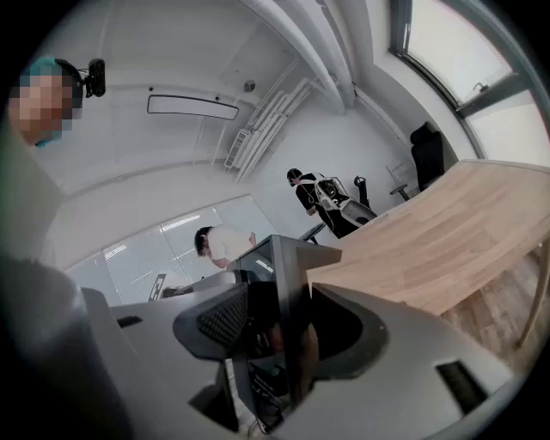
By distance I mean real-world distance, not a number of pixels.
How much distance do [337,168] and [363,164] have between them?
1.586ft

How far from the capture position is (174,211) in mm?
2093

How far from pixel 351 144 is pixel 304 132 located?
0.96 meters

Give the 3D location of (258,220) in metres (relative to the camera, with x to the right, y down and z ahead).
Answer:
(-0.462, 0.022, 3.131)

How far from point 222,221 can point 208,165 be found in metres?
1.56

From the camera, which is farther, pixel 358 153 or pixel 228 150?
pixel 228 150

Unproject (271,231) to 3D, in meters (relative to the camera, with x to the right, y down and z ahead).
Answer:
(-0.131, 0.301, 3.209)

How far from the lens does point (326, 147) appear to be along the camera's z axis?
2177mm

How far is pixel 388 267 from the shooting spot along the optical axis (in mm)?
362

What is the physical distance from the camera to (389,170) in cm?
167.5

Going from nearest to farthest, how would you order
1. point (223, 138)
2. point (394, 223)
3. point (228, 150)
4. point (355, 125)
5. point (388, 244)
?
point (388, 244) < point (394, 223) < point (355, 125) < point (223, 138) < point (228, 150)

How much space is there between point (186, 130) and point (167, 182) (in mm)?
1128

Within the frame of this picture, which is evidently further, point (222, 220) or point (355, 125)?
point (222, 220)

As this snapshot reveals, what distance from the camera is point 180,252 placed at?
1868 mm

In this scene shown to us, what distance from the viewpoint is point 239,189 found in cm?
319.9

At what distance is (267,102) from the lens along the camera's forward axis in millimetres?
1980

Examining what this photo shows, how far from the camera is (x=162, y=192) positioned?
2.06 metres
